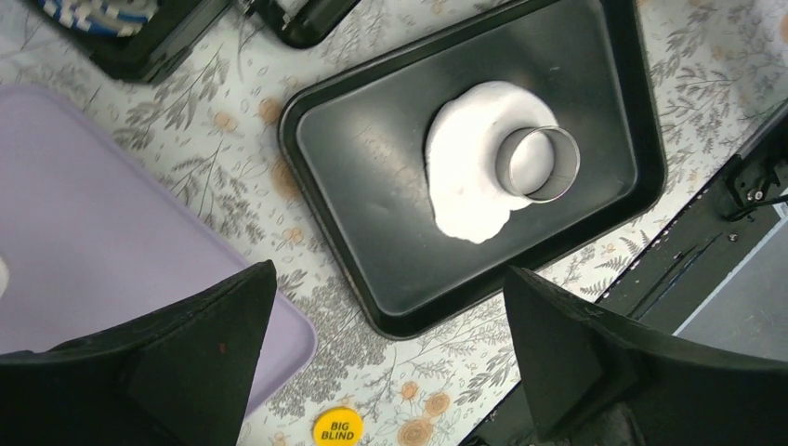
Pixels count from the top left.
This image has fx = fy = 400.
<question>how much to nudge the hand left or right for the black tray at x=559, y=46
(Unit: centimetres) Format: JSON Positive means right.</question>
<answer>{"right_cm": 15.6}</answer>
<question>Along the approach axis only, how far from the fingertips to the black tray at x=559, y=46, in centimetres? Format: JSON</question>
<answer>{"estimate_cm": 28.8}</answer>
